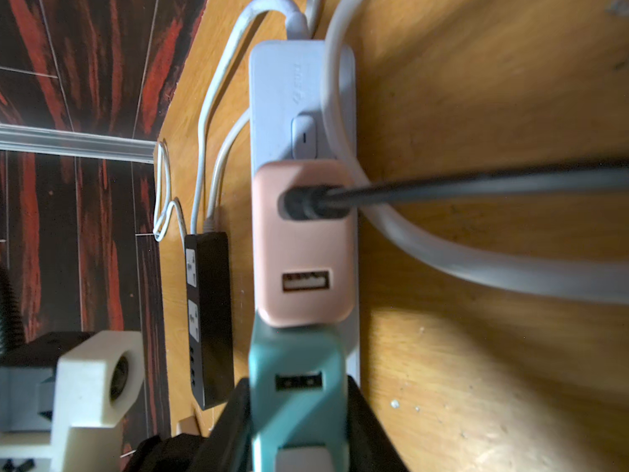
Operator: What is the depth value of the surface at x=589, y=94 in mm?
Robot: 75
Operator: Which is nearer to the camera, would you say: the surface at x=502, y=112 or the surface at x=81, y=179?
Robot: surface at x=502, y=112
Operator: What distance is there between the surface at x=521, y=303 and the surface at x=589, y=94 in mm?
Robot: 53
Operator: Which object has the greater depth, the surface at x=226, y=277 or the surface at x=478, y=58?
Robot: surface at x=226, y=277
